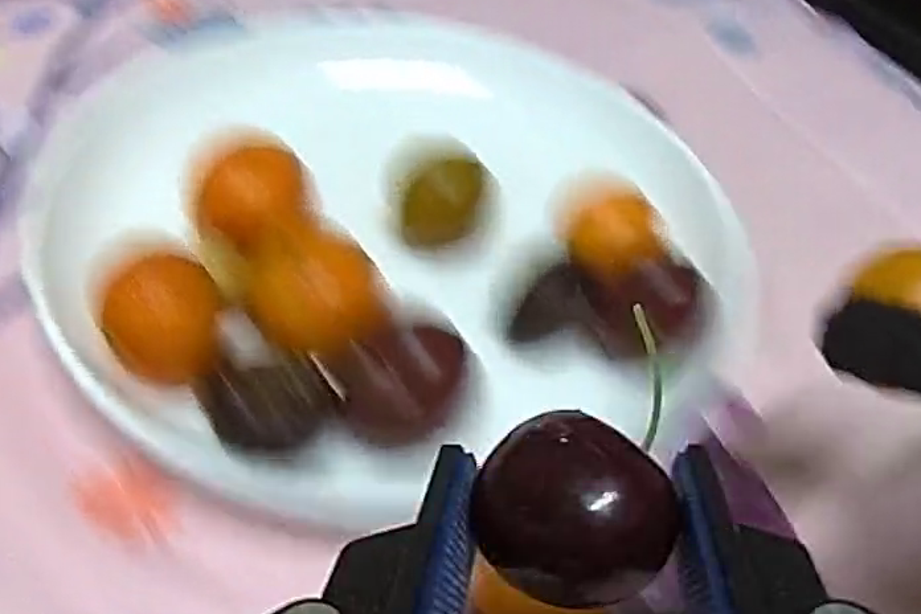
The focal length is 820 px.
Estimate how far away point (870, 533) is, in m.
0.25
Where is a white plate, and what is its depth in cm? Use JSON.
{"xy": [351, 95], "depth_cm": 34.8}
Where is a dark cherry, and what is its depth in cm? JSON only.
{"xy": [570, 508], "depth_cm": 10.5}
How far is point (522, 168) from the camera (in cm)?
34.7
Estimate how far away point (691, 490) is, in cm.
11.2
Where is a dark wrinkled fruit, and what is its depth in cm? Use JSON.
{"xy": [401, 383], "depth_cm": 21.0}
